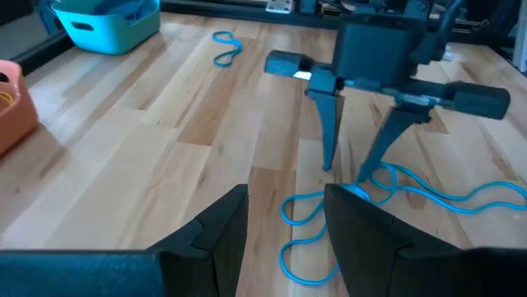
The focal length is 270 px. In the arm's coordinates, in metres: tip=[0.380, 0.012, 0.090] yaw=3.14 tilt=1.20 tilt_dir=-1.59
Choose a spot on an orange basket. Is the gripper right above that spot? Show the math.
Orange basket: at (19, 122)
Where the gripper would land: (274, 293)
Error right in the picture ≈ -0.242 m
Error up in the picture ≈ 0.137 m
Picture right, in the arm's axes = (cos(yaw), sin(yaw)) = (cos(3.14), sin(3.14)) = (-1.000, 0.002)
Picture up, in the arm's axes = (-sin(yaw), cos(yaw)) = (-0.002, -1.000)
Move = error right * picture right + error up * picture up = -0.242 * (-1.000, 0.002) + 0.137 * (-0.002, -1.000) = (0.242, -0.137) m
New position = tip + move = (0.380, 0.012) + (0.242, -0.137) = (0.622, -0.125) m
Distance to move = sqrt(0.242^2 + (-0.137)^2) = 0.278 m
Lined up (within 0.02 m)? 0.278 >= 0.02, so no
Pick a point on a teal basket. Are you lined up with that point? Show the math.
Teal basket: at (109, 33)
Where the gripper would land: (274, 293)
Error right in the picture ≈ -0.230 m
Error up in the picture ≈ 0.319 m
Picture right, in the arm's axes = (cos(yaw), sin(yaw)) = (cos(3.14), sin(3.14)) = (-1.000, 0.002)
Picture up, in the arm's axes = (-sin(yaw), cos(yaw)) = (-0.002, -1.000)
Move = error right * picture right + error up * picture up = -0.230 * (-1.000, 0.002) + 0.319 * (-0.002, -1.000) = (0.229, -0.319) m
New position = tip + move = (0.380, 0.012) + (0.229, -0.319) = (0.609, -0.307) m
Distance to move = sqrt(0.229^2 + (-0.319)^2) = 0.393 m
Lined up (within 0.02 m)? 0.393 >= 0.02, so no
